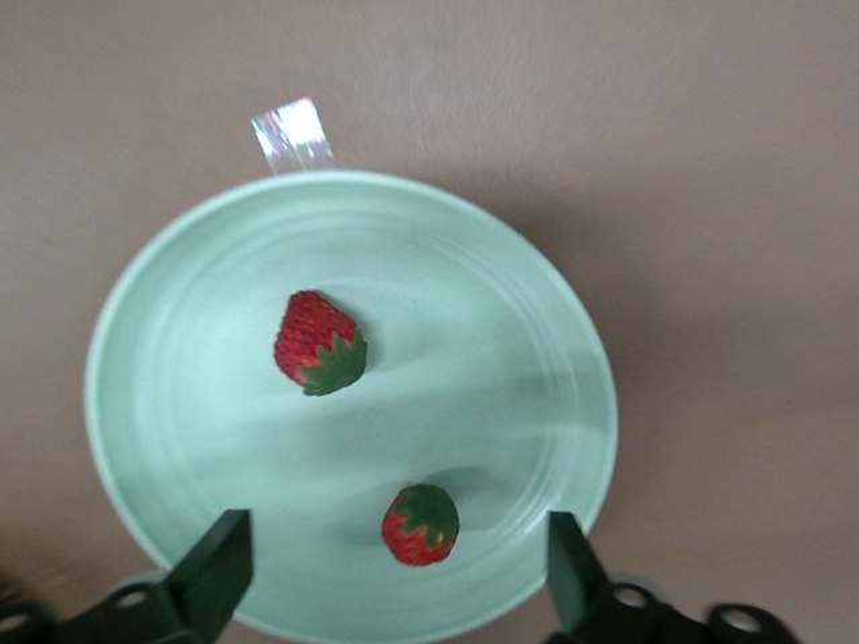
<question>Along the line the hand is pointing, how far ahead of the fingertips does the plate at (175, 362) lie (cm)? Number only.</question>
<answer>4.4</answer>
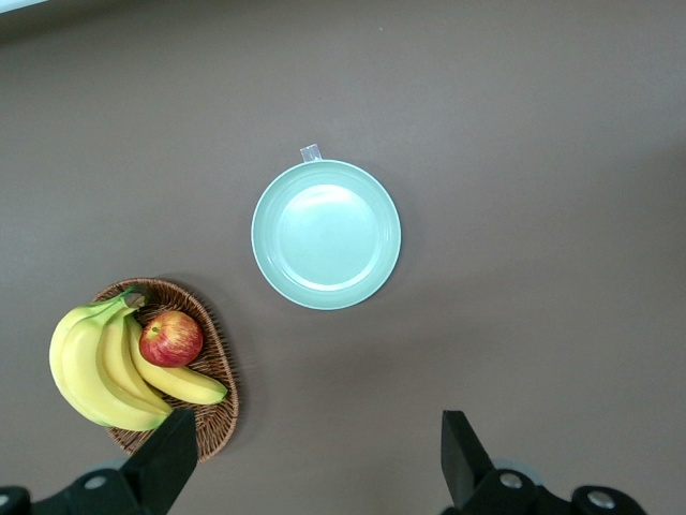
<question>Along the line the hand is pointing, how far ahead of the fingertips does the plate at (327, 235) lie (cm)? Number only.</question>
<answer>41.0</answer>
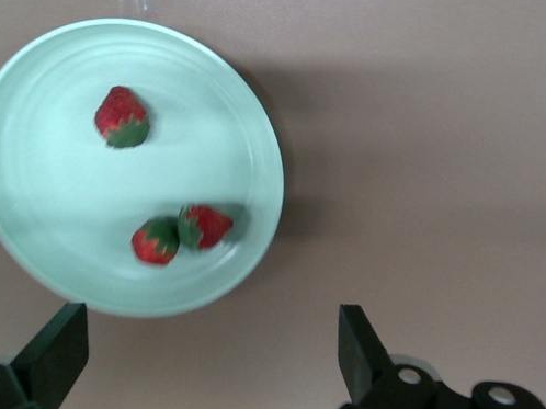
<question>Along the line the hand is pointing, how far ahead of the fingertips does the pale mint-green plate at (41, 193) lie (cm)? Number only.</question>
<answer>12.9</answer>
